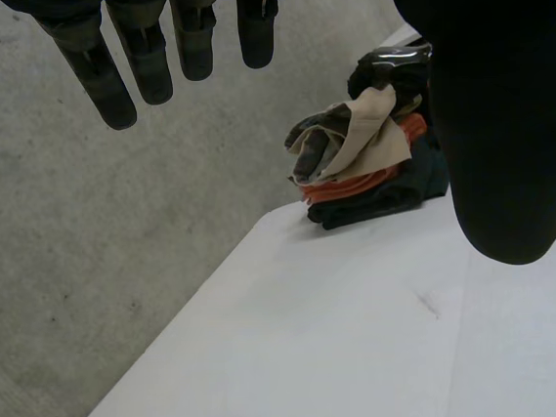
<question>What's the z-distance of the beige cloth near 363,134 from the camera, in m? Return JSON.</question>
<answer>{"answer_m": 0.558}</answer>
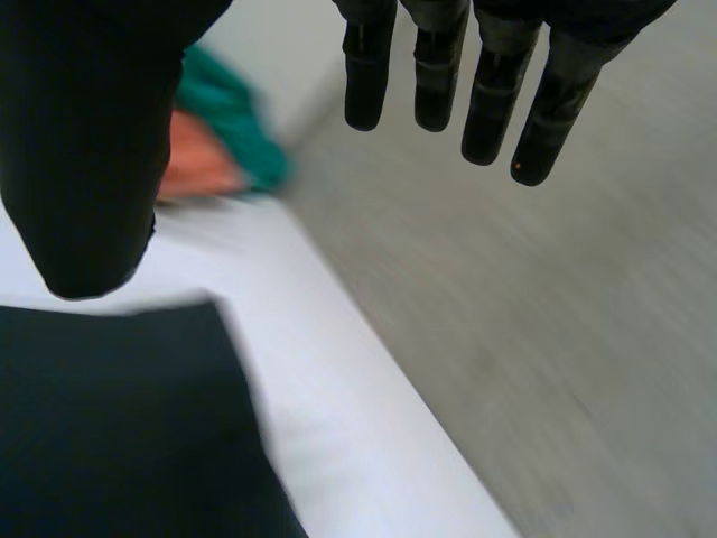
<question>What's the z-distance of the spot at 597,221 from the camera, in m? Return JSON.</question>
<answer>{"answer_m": 0.585}</answer>
